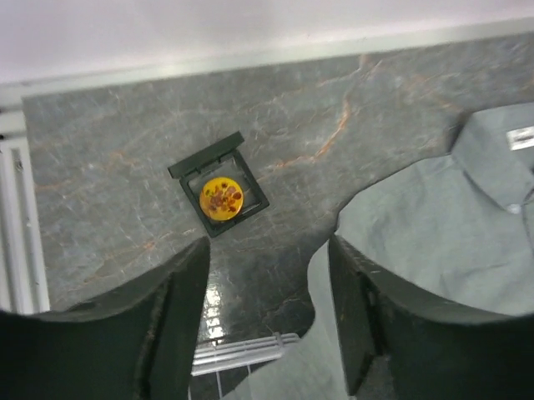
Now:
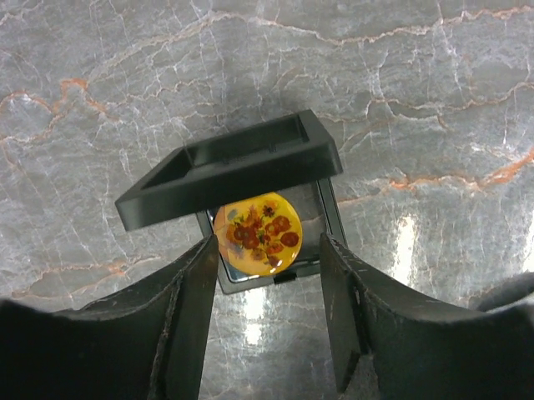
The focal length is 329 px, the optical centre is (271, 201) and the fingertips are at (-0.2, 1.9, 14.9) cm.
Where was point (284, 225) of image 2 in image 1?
[233, 190]
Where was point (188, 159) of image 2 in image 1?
[180, 174]
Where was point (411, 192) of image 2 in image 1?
[287, 167]
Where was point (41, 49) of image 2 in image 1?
[97, 141]
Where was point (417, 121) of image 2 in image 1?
[279, 137]
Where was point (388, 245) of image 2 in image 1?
[285, 194]
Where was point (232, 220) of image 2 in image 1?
[208, 195]
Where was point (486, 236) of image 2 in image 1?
[327, 179]
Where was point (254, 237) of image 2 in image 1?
[220, 199]
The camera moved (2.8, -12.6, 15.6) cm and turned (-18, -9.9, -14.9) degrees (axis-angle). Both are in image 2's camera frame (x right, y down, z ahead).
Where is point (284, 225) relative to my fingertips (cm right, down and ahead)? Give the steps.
Same point in image 1: (233, 190)
Lens distortion: small
With the camera's turn undone = (233, 190) rotated by (18, 9.9, 14.9) degrees = (308, 80)
Disparity in y = 80 - 225 = -145 px
Pixels from centre = 80 - 201 = -121 px
Depth = (focal length · move down - pixels from centre · move ahead) / disparity = (329 · (-12.6) - (-121) · 15.6) / (-145) = (-4145.4 - (-1887.6)) / (-145) = -2257.8 / (-145) = 15.6 cm
Right of the camera = (x - centre x) · depth / focal length = (284 - 271) · 15.6 / 329 = 0.6 cm
Down from the camera = (y - centre y) · depth / focal length = (225 - 201) · 15.6 / 329 = 1.1 cm
Offset = (right, down, depth) - fingertips = (0.6, 1.1, 15.6) - (-0.2, 1.9, 14.9) = (0.8, -0.8, 0.7) cm
Is that point where the fingertips would close? maybe
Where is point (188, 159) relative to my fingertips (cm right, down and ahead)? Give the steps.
Same point in image 1: (180, 174)
Lens distortion: small
With the camera's turn undone = (180, 174) rotated by (18, 9.9, 14.9) degrees = (258, 50)
Disparity in y = 50 - 159 = -109 px
Pixels from centre = 50 - 201 = -151 px
Depth = (focal length · move down - pixels from centre · move ahead) / disparity = (329 · (-12.6) - (-151) · 15.6) / (-109) = (-4145.4 - (-2355.6)) / (-109) = -1789.8 / (-109) = 16.4 cm
Right of the camera = (x - centre x) · depth / focal length = (188 - 271) · 16.4 / 329 = -4.1 cm
Down from the camera = (y - centre y) · depth / focal length = (159 - 201) · 16.4 / 329 = -2.1 cm
Offset = (right, down, depth) - fingertips = (-4.1, -2.1, 16.4) - (-0.2, 1.9, 14.9) = (-3.9, -4.0, 1.5) cm
Is that point where the fingertips would close? no
